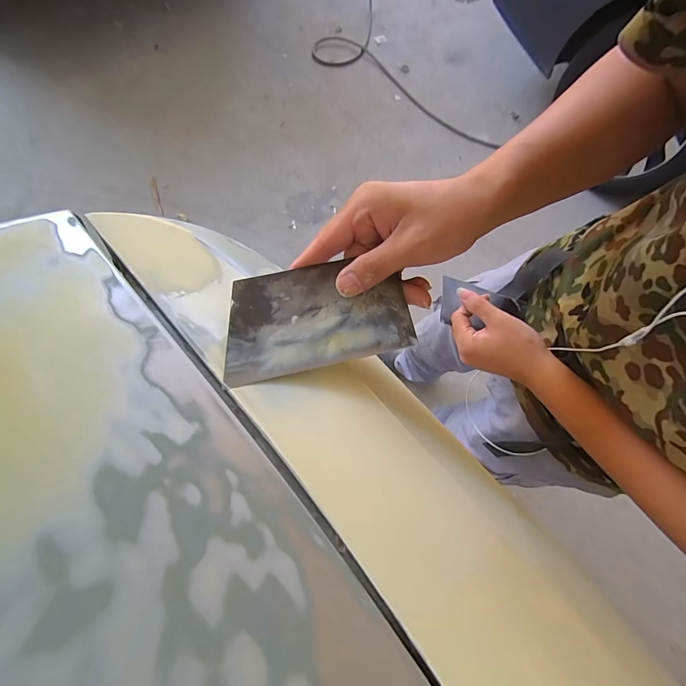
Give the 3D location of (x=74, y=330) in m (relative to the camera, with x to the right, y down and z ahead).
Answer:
(-0.181, -0.008, 0.242)

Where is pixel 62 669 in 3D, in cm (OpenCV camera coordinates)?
(-13.8, 16.0, 17.6)

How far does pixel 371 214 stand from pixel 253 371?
0.440 ft

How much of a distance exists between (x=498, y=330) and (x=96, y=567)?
1.296ft

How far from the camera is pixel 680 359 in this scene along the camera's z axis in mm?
273

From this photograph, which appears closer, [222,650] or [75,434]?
[222,650]

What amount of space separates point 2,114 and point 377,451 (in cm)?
221.9

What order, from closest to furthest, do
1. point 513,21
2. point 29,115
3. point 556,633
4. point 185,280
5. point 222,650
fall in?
point 222,650 → point 556,633 → point 185,280 → point 513,21 → point 29,115

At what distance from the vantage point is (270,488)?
0.700 ft

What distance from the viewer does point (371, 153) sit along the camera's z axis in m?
1.614

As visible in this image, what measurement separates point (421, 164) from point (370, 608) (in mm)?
1803

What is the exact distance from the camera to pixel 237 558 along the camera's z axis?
19.8cm

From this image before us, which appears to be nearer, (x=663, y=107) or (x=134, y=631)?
(x=134, y=631)

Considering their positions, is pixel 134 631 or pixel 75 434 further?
pixel 75 434

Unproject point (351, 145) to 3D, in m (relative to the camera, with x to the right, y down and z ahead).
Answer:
(0.039, -0.887, 1.612)

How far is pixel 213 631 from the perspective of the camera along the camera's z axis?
0.185m

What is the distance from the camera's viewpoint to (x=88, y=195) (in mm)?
1435

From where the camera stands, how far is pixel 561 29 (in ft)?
4.317

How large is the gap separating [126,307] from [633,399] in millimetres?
418

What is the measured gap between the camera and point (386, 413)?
0.828 feet

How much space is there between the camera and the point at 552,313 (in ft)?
1.477

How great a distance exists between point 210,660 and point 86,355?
0.623ft

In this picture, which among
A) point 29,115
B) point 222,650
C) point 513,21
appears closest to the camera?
point 222,650
